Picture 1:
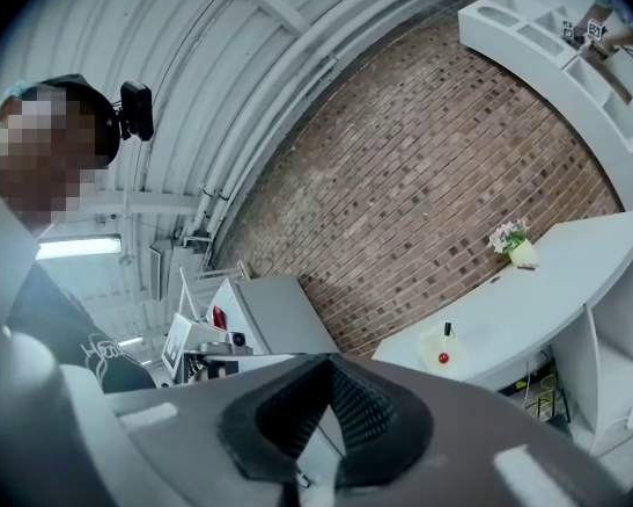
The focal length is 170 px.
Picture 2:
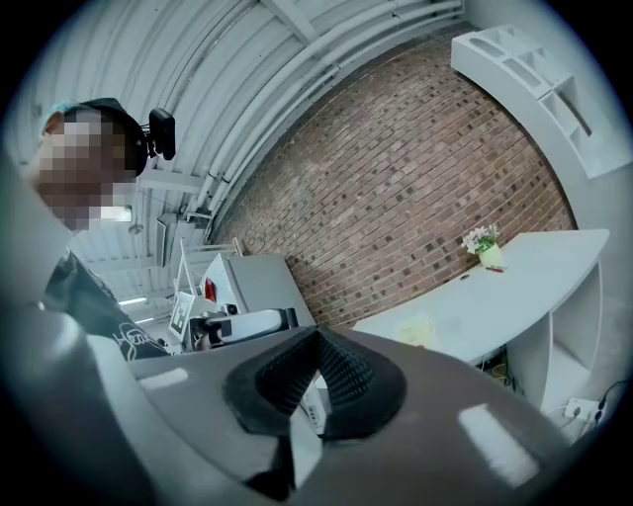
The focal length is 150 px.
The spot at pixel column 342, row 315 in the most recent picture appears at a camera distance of 1065 mm.
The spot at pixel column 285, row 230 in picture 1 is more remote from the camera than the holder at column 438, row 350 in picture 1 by 1076 mm.
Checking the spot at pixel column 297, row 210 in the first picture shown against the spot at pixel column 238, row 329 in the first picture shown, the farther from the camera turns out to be the spot at pixel column 297, row 210 in the first picture shown.
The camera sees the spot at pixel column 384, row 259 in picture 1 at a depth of 990 mm.
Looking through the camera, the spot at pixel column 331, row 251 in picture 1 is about 1203 mm away.
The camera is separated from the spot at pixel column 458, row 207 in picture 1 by 743 mm.
